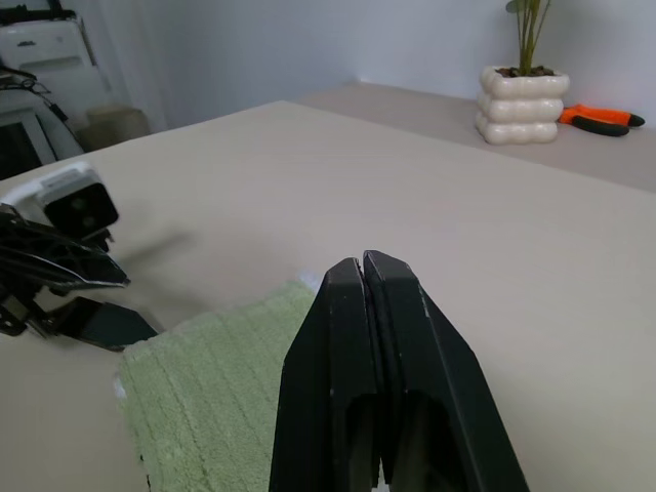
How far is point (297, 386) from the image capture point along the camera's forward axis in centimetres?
6.1

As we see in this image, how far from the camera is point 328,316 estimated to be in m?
0.069

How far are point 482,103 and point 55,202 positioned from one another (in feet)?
1.613

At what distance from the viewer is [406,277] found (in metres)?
0.076

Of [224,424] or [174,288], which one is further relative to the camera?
[174,288]

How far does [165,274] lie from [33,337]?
0.303ft

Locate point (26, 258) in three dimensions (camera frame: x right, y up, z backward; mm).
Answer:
(-150, -7, -201)

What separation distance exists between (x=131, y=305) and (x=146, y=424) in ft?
0.340

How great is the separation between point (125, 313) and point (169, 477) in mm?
125

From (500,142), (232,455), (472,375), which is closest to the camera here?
(472,375)

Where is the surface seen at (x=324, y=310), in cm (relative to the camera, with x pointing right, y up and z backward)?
(0.0, -1.2, -7.2)

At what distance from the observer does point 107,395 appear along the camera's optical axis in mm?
217

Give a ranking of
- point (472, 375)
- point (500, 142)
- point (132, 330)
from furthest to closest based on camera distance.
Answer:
point (500, 142) → point (132, 330) → point (472, 375)

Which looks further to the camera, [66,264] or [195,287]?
[195,287]

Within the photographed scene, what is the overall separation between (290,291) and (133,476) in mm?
138

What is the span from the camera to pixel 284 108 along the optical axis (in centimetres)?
72.0

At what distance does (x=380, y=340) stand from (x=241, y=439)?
0.150 metres

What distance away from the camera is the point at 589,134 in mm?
511

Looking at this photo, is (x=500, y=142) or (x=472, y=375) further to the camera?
(x=500, y=142)

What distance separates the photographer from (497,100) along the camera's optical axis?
486 mm

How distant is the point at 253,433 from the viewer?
0.190m

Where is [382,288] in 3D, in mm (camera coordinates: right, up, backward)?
(11, -8, -74)

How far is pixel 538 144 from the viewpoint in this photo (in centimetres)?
49.8
